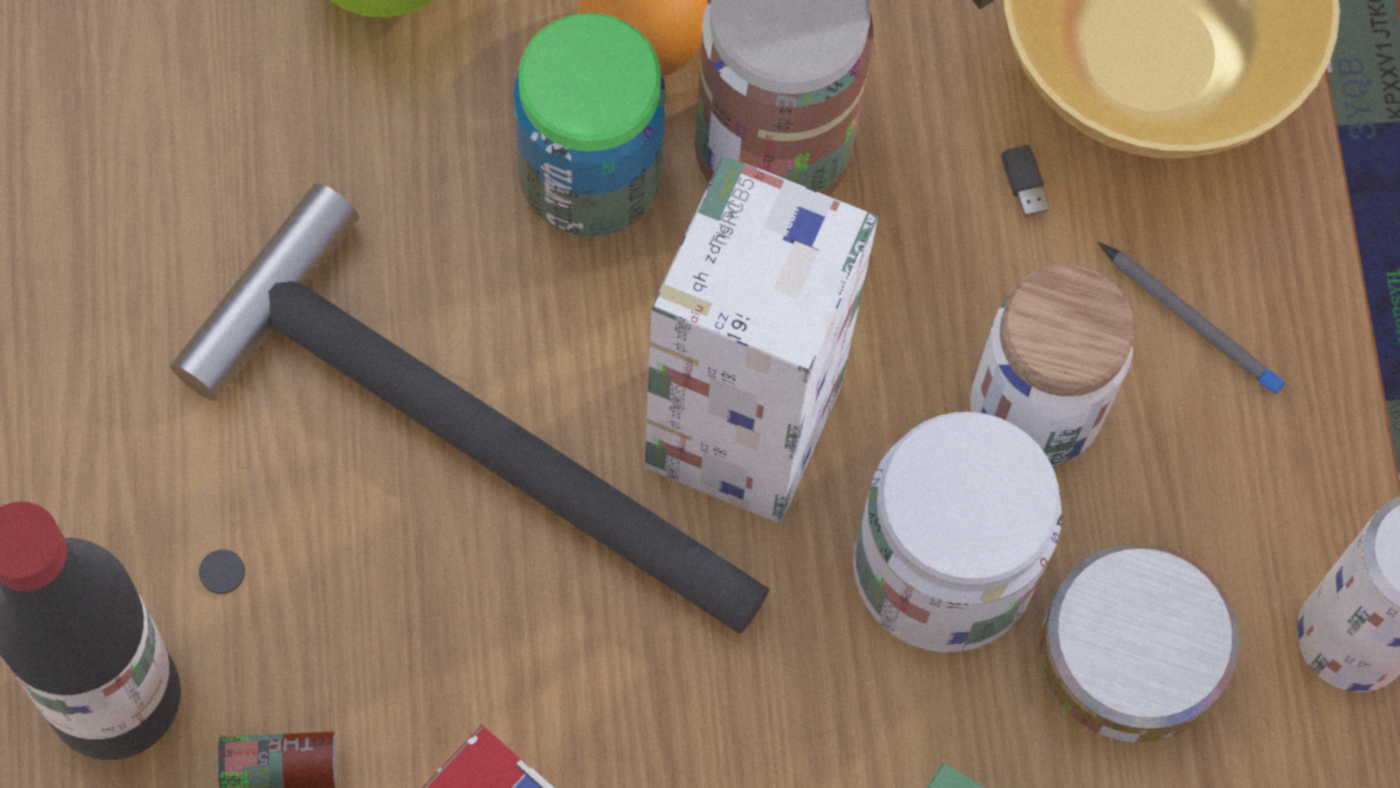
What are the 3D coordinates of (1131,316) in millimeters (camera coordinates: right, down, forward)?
(187, -34, 1296)

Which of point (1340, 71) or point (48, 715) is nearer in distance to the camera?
point (48, 715)

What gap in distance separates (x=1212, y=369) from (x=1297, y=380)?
0.132 ft

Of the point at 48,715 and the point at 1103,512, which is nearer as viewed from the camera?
the point at 48,715

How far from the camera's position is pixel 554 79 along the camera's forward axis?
4.344 ft

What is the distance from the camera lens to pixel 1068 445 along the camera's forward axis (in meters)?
1.35

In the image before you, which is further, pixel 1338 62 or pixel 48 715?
pixel 1338 62

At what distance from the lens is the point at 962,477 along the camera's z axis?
127.0 cm

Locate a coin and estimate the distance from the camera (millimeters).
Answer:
(221,571), 1352 millimeters

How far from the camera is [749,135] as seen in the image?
134.1 cm

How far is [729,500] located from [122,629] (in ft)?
0.99

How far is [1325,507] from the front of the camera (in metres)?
1.38

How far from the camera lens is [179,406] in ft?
4.53

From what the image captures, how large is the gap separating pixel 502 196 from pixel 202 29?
0.17 meters

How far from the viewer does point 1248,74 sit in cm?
144.5

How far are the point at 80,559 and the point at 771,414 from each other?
0.944 feet

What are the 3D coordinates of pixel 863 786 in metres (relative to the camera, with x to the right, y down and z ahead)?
(0.073, 0.174, 1.329)

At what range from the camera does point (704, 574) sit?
1.33 meters
